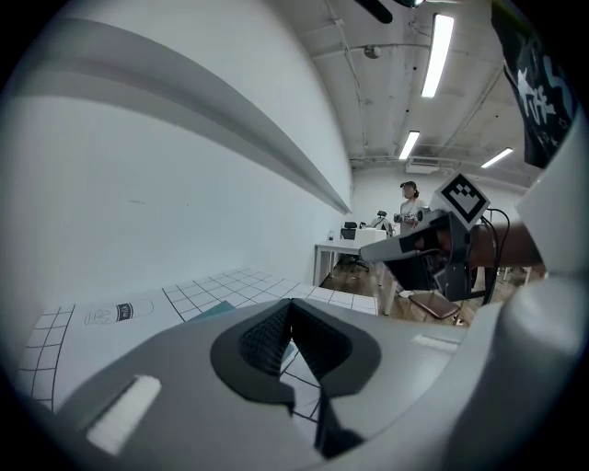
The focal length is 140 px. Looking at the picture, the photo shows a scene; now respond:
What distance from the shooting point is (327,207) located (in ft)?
6.59

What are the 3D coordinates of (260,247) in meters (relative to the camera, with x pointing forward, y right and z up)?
(0.791, -0.189, -0.084)

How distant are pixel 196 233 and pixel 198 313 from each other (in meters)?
0.30

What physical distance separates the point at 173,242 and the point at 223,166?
1.196 feet

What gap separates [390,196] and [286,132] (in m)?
4.70

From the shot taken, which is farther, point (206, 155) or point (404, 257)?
point (206, 155)

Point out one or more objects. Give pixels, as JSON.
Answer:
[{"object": "teal notebook", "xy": [213, 313]}]

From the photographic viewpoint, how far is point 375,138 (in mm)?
2794

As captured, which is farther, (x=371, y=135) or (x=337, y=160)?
(x=371, y=135)

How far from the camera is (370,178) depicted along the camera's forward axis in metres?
4.21

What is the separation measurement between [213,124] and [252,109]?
0.17 metres

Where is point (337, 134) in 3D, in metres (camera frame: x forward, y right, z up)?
(2.012, 0.745, 1.683)

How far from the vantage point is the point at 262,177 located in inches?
29.65

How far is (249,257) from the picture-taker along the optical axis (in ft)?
2.35

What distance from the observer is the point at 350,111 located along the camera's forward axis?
6.430 ft

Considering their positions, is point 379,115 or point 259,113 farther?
point 379,115

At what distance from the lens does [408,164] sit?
10.913 feet

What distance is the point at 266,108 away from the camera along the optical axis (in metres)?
0.49
